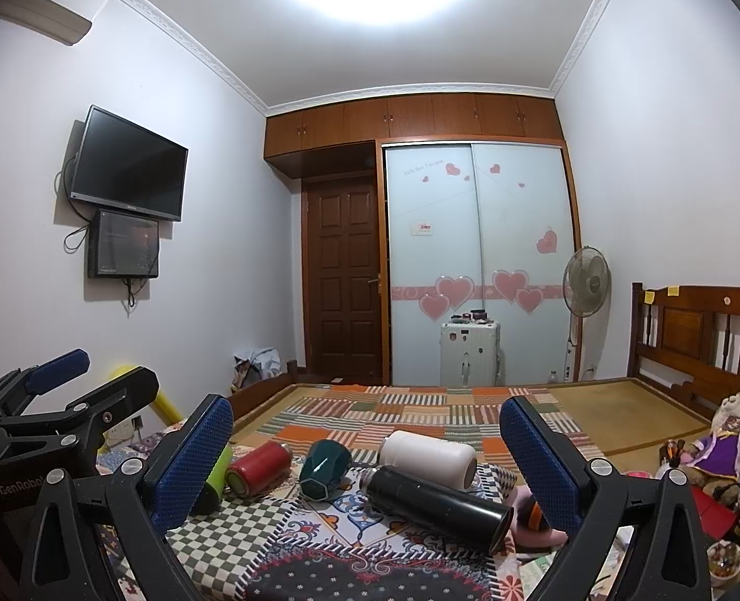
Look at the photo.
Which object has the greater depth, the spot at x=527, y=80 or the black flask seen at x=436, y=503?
the spot at x=527, y=80
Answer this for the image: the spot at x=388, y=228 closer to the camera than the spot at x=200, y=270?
no
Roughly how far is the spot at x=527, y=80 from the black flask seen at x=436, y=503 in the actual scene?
9.5 feet
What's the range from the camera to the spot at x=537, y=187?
7.0 feet
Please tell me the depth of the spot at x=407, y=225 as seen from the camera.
7.8 feet
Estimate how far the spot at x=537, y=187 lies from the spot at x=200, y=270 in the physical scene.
8.2 feet
